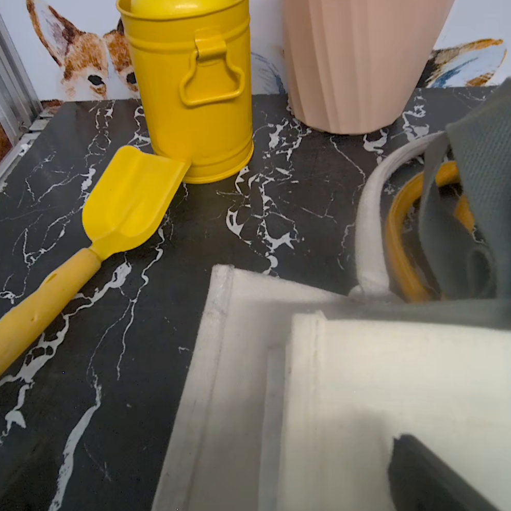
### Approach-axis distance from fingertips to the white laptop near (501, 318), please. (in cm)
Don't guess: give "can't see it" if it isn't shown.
can't see it

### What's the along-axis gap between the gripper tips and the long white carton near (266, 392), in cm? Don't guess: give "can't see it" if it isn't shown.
can't see it

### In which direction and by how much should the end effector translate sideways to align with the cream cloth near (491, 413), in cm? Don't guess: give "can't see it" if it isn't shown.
right by 7.7 cm

